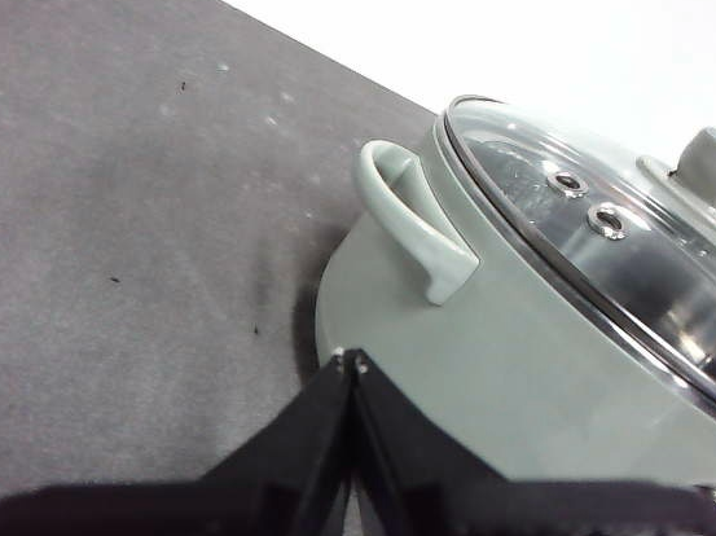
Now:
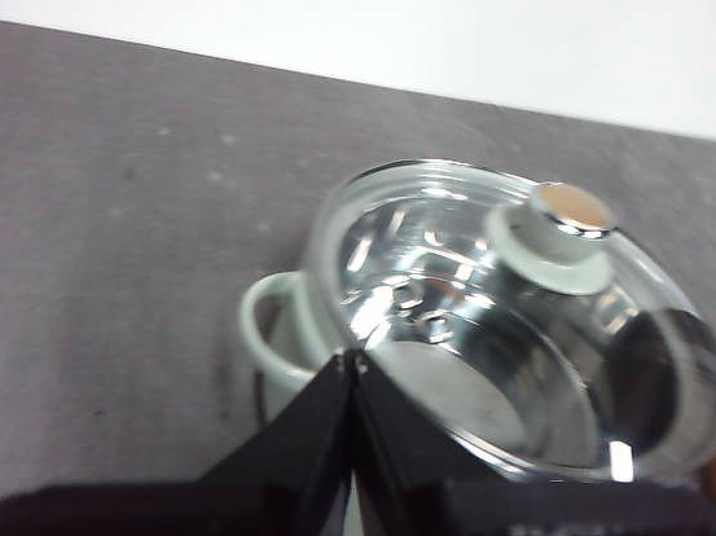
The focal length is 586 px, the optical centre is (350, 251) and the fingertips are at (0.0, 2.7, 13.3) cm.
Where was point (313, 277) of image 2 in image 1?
[431, 167]
